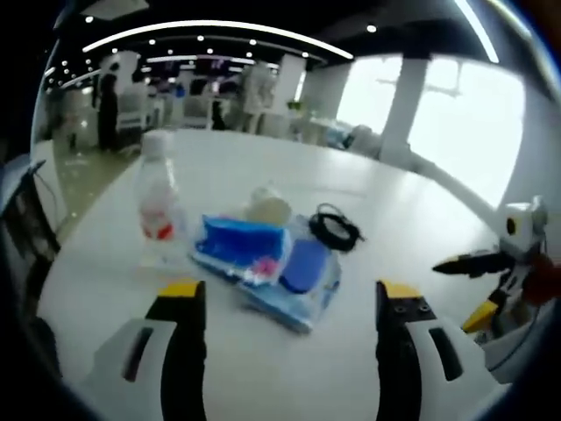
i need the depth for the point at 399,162 57.8 inches
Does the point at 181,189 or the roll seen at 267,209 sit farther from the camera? the point at 181,189
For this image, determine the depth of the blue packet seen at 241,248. 9.4 inches
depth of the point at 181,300 2.9 inches
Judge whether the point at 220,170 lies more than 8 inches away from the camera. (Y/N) Y
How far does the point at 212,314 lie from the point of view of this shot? 6.9 inches
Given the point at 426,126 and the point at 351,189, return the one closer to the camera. the point at 351,189
